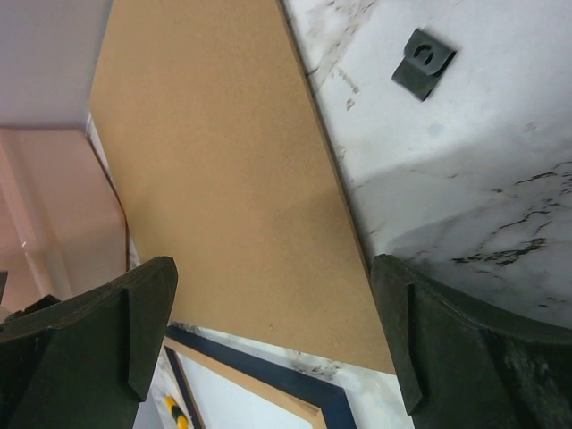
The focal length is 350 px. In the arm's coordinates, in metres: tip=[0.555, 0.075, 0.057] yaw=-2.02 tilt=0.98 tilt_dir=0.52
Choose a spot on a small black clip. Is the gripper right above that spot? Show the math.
Small black clip: pixel (424, 63)
Spot straight below the gripper: (332, 239)
Offset right in the image ~ 0.039 m
Offset up in the image ~ 0.078 m
Image right, in the arm's axes = (cos(yaw), sin(yaw)) = (cos(-2.02), sin(-2.02)) = (-0.434, -0.901)
Image up, in the arm's axes = (-sin(yaw), cos(yaw)) = (0.901, -0.434)
Move = offset right * image right + offset up * image up = 0.039 * (-0.434, -0.901) + 0.078 * (0.901, -0.434) = (0.053, -0.069) m
New position = tip + move = (0.555, 0.075) + (0.053, -0.069) = (0.608, 0.006) m
Distance to move = sqrt(0.053**2 + (-0.069)**2) = 0.087 m
Lined up (within 0.02 m)? 0.087 >= 0.02, so no
